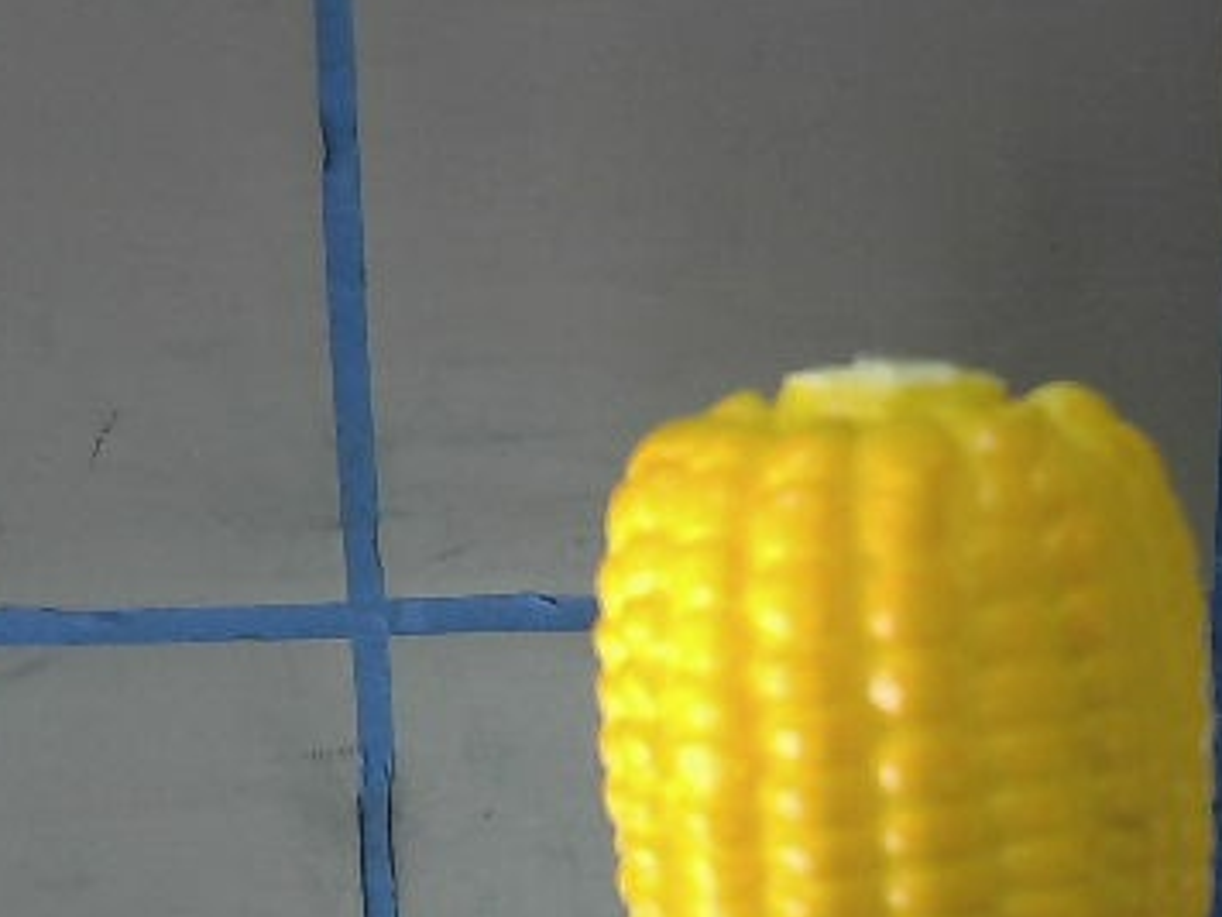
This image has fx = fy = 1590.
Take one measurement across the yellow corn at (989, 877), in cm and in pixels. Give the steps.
Real span: about 4.8 cm
Opposite edges: (619, 877), (1206, 877)
Span in the image = 1206 - 619 = 587 px
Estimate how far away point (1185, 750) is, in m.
0.128
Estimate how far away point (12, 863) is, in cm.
45.3
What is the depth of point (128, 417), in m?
0.432
